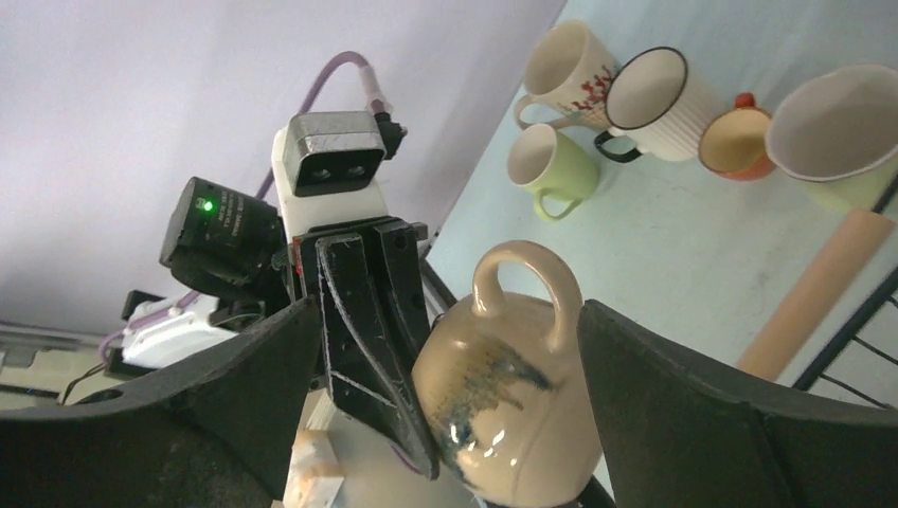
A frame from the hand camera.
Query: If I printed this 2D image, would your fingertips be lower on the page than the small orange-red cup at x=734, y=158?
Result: Yes.
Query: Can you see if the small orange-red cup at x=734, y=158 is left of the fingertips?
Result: No.
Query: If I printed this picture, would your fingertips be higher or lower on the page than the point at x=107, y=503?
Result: The fingertips are higher in the picture.
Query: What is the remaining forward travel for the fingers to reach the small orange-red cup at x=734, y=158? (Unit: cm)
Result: Looks like 25.5 cm.
